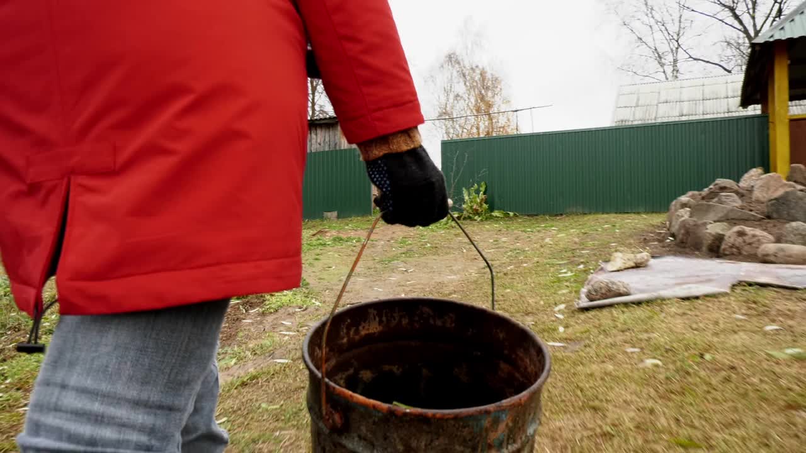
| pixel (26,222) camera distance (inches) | 20 |
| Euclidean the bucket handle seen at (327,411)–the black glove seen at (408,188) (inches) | 10 |
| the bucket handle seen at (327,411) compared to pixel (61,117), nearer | pixel (61,117) |
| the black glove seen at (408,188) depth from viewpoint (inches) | 25 |
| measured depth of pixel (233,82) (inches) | 21 |
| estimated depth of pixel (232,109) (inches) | 21 |
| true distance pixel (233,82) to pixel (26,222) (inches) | 9 |
